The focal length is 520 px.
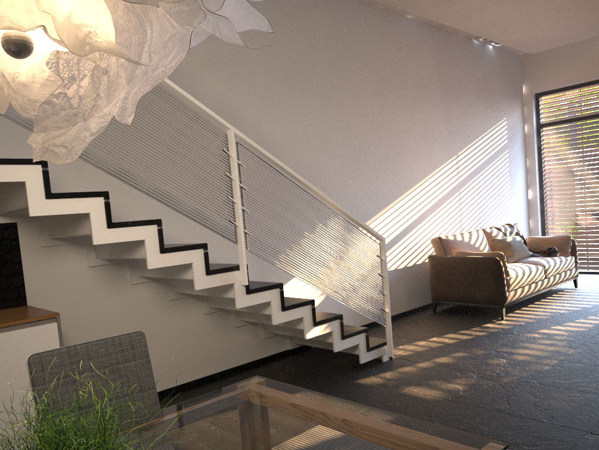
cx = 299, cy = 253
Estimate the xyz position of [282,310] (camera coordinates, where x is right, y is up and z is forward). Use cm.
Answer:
(-12, -40, 363)

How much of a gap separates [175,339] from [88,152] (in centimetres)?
184

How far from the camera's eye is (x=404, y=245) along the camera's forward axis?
6.15 meters

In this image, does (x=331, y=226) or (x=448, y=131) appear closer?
(x=331, y=226)

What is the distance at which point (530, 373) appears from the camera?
12.6 feet

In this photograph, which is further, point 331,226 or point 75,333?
point 331,226

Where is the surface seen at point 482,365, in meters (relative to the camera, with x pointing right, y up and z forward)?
(1.45, -0.89, 4.12)

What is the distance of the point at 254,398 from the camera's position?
1752 mm

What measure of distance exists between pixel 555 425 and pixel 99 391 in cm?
248

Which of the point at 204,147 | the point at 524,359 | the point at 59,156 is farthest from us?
the point at 524,359

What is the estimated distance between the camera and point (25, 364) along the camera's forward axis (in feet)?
9.09

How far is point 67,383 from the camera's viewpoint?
1847 millimetres

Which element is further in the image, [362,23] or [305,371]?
[362,23]

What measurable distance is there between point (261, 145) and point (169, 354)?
199 cm

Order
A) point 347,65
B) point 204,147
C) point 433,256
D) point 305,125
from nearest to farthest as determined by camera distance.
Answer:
point 204,147 < point 305,125 < point 347,65 < point 433,256

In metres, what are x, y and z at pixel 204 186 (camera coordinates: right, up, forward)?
(-0.58, 0.41, 3.15)

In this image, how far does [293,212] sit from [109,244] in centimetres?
126

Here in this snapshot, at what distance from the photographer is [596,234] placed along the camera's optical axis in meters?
7.98

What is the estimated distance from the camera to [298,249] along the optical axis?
3.68m

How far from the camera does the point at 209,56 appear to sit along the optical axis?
169 inches

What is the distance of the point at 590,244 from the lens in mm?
8070

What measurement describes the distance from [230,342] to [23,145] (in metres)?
2.17

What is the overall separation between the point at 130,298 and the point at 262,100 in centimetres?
212
